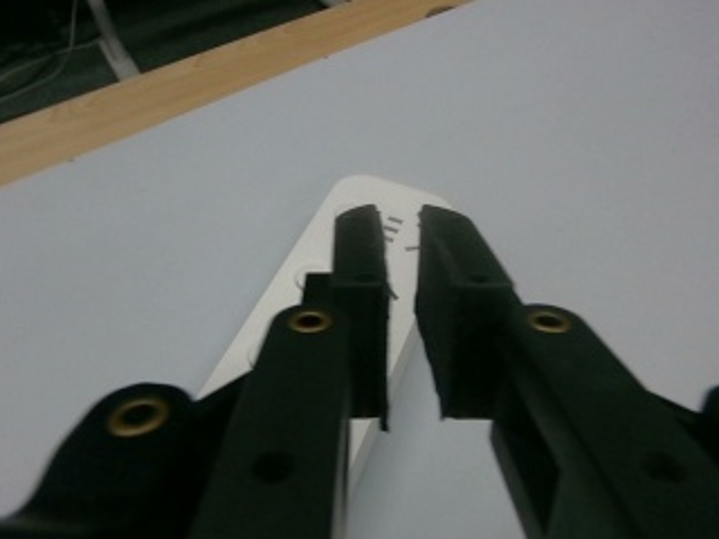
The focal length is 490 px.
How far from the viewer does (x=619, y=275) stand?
0.263m

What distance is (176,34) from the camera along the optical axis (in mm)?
1782

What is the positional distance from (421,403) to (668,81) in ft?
1.060

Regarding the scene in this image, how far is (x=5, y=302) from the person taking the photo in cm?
26.6

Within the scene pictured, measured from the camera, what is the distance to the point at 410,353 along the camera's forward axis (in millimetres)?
227

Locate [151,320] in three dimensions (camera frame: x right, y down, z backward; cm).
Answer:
(-10.8, 2.6, -25.5)

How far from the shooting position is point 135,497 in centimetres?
5.1

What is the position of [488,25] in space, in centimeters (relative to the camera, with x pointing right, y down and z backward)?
(11.2, -21.1, -41.9)

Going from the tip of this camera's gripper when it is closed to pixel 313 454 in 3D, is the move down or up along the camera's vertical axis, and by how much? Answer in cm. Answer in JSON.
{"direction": "down", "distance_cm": 1.8}

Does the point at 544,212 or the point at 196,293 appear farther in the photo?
the point at 544,212

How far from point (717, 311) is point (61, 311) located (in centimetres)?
34.5

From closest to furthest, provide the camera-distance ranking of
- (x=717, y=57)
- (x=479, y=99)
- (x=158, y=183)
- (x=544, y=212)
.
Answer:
(x=544, y=212), (x=158, y=183), (x=479, y=99), (x=717, y=57)

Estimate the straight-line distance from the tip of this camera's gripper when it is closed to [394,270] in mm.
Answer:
116

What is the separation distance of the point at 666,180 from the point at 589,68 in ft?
0.414

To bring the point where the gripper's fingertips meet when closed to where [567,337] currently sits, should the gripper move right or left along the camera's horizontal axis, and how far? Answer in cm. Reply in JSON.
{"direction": "right", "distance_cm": 2.0}

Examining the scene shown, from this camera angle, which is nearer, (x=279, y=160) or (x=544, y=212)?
(x=544, y=212)

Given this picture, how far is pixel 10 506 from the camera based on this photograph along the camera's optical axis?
204mm

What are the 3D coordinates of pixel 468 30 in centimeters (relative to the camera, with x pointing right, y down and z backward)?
(9.3, -20.5, -41.5)

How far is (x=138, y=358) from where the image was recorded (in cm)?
24.3

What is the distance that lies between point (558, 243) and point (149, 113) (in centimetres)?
31.9

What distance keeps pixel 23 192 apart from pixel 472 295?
337mm

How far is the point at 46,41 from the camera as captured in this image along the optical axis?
1.760m

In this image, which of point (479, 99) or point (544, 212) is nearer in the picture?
point (544, 212)

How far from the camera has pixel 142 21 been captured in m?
1.848

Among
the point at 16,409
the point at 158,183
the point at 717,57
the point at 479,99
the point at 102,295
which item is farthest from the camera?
the point at 717,57

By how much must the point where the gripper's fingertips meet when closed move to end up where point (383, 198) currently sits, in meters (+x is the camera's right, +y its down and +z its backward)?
(0.001, -0.039, -0.142)

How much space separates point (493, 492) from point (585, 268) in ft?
0.438
